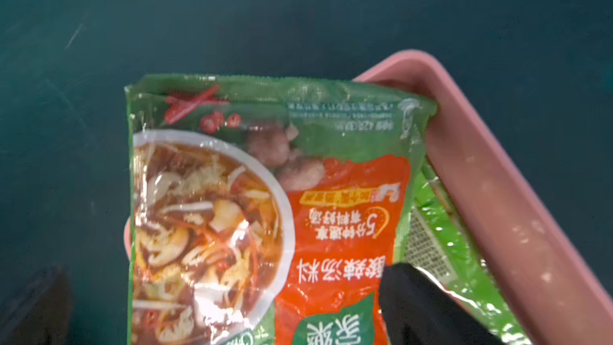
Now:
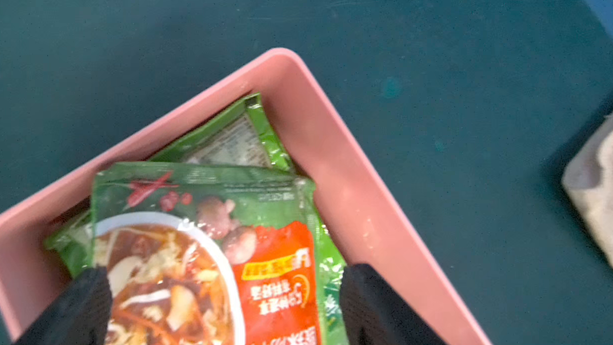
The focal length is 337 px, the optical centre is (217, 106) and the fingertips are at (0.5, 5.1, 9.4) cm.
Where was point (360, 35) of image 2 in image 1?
[565, 0]
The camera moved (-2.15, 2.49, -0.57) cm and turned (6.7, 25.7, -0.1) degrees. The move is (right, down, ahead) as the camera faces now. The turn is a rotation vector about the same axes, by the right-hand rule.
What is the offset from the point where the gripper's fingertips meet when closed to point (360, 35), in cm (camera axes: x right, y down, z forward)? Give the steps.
In image 1: (565, 0)
Lens distortion: small
Without the rotation = (565, 0) rotated by (-6.7, -25.7, 0.1) degrees = (337, 64)
Parallax in y = 64 - 35 = 29 px
Pixels from centre = 64 - 106 = -42 px
Depth = (focal length * move down - pixels from centre * move ahead) / parallax = (337 * 2.49 - (-42) * (-0.57)) / 29 = (839.13 - 23.94) / 29 = 815.19 / 29 = 28.1 cm
Right of the camera: about 11.9 cm
Down from the camera: about -5.5 cm
From the fingertips = (right, down, depth) - fingertips = (11.9, -5.5, 28.1) - (0.5, 5.1, 9.4) = (11.4, -10.6, 18.7) cm
Between the fingers? no
